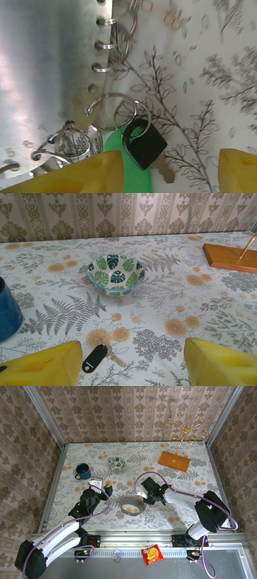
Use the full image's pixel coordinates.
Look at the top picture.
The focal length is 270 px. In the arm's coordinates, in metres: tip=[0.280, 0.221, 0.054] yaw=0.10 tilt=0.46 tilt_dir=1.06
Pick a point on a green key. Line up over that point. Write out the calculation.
Green key: pixel (130, 187)
Going straight down, the gripper lands at: (150, 132)
Offset right in the picture ≈ -0.011 m
Offset up in the picture ≈ -0.026 m
Picture right, in the arm's axes = (cos(yaw), sin(yaw)) = (cos(0.10), sin(0.10)) = (0.995, 0.100)
Picture up, in the arm's axes = (-sin(yaw), cos(yaw)) = (-0.100, 0.995)
Move = offset right × picture right + offset up × picture up = -0.011 × (0.995, 0.100) + (-0.026) × (-0.100, 0.995) = (-0.008, -0.027) m
Goal = tip + move = (0.280, 0.221) + (-0.008, -0.027) = (0.272, 0.194) m
Length of the move = √((-0.008)² + (-0.027)²) = 0.028 m
Lined up already (within 0.02 m)? 0.028 ≥ 0.02, so no
